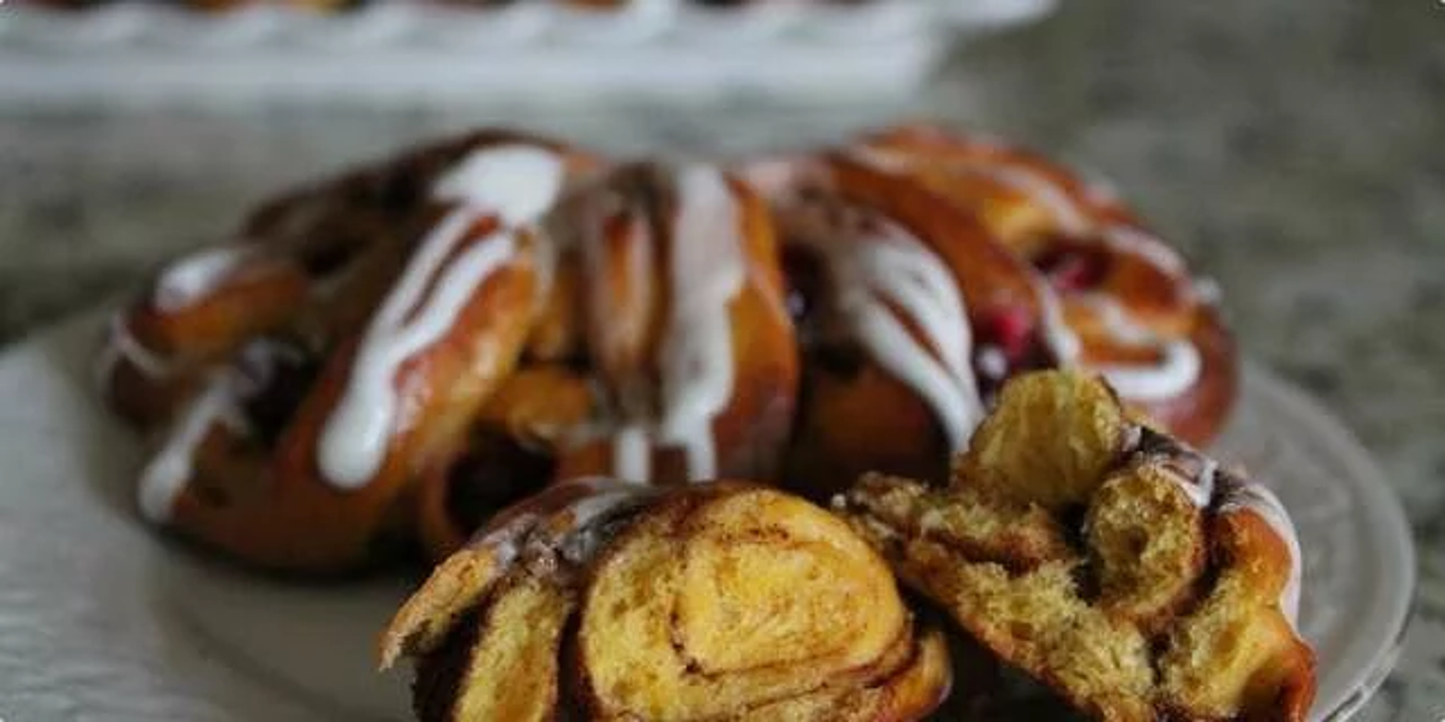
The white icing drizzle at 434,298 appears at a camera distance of fifty-nine centimetres.
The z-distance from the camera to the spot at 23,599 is fifty-seven centimetres.
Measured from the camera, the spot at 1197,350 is sixty-three centimetres away.
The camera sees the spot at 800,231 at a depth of sixty-two centimetres.
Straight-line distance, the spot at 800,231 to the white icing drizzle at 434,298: seven centimetres.
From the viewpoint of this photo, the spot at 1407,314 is seventy-eight centimetres away.
